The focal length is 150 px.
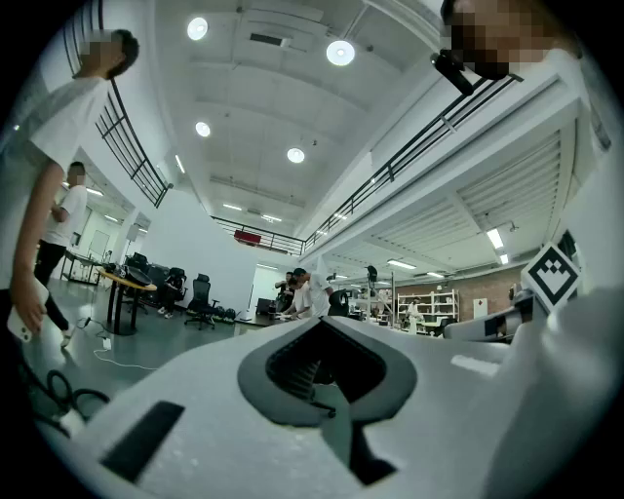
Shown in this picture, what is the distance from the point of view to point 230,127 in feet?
12.025

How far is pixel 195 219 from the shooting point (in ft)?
12.095

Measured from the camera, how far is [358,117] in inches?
128.26

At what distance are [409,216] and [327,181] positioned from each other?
353.2cm

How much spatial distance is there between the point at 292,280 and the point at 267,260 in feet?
12.164

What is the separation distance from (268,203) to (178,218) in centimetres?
453.7

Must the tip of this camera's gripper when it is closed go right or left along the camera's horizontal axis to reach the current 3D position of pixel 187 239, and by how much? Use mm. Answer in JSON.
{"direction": "left", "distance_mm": 3678}

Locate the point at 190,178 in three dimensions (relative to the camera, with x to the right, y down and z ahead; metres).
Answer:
(-5.390, -2.992, 4.878)

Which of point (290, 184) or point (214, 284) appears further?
point (290, 184)

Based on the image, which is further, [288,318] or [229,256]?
[229,256]

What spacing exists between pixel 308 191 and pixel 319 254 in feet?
11.610

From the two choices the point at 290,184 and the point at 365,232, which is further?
the point at 290,184

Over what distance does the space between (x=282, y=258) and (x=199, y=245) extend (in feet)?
10.213

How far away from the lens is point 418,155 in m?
1.935

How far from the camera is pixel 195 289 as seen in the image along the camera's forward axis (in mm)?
2621

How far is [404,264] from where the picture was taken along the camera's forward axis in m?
3.705

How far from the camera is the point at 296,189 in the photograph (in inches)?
249.96

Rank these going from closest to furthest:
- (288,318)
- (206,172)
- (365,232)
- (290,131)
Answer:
(288,318)
(365,232)
(290,131)
(206,172)

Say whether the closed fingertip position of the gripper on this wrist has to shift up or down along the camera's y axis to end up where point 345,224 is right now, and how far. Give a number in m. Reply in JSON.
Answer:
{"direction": "up", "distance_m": 0.545}

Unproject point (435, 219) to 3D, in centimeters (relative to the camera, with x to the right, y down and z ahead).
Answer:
(216.1, -51.0, 220.6)

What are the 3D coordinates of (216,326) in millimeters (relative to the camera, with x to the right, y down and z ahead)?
(-2235, 1798, 2738)

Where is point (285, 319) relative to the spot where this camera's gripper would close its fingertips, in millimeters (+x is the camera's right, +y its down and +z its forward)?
(-405, 883, 1687)

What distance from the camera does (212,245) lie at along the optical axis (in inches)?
147.50

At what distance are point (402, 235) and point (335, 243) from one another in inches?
58.82

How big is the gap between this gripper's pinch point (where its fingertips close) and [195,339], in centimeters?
293.8

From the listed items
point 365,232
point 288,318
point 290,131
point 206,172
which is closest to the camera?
point 288,318

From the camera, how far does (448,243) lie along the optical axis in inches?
110.95
